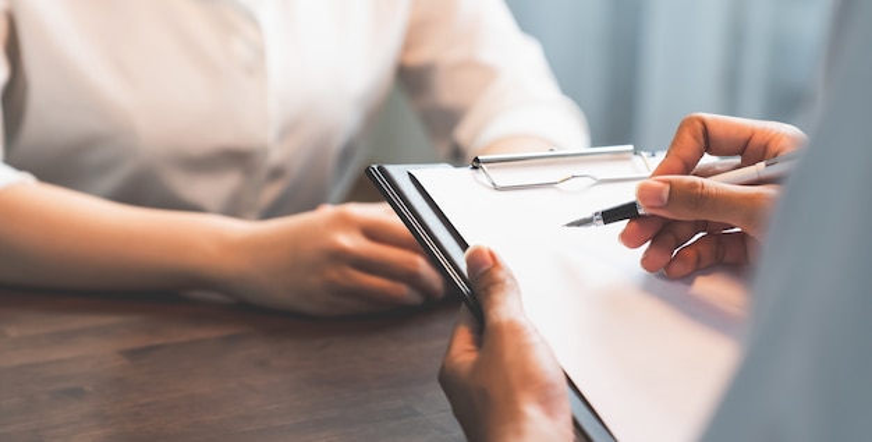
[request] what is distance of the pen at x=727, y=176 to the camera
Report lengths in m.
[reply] about 0.913 m
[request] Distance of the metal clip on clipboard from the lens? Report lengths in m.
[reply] about 1.018 m
